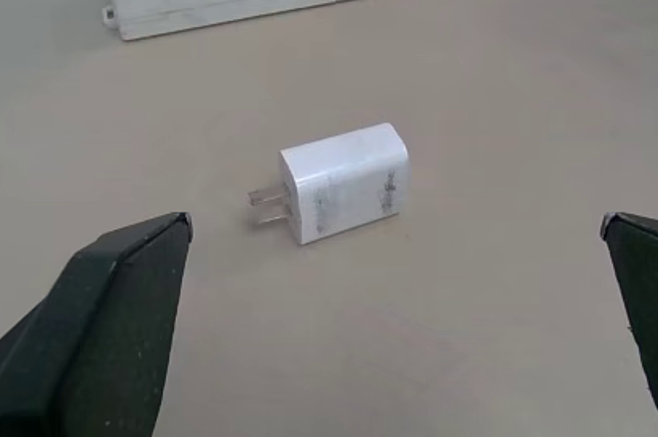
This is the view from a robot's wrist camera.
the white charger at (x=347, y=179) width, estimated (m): 0.04
